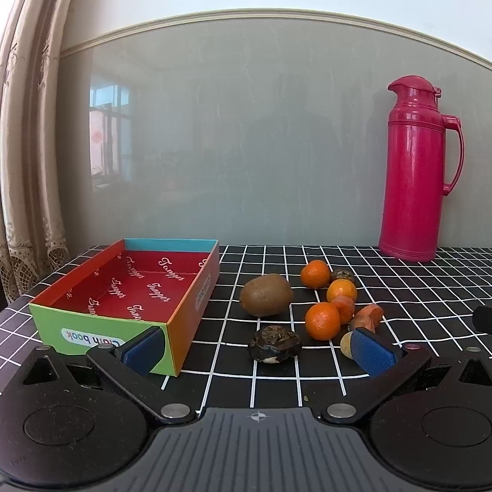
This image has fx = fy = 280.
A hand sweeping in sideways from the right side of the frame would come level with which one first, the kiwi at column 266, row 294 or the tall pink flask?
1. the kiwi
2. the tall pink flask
2.
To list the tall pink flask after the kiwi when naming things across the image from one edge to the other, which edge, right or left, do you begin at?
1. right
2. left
2.
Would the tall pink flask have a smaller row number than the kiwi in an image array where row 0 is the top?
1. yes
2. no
1.
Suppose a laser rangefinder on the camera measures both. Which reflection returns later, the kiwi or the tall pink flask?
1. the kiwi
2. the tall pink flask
2.
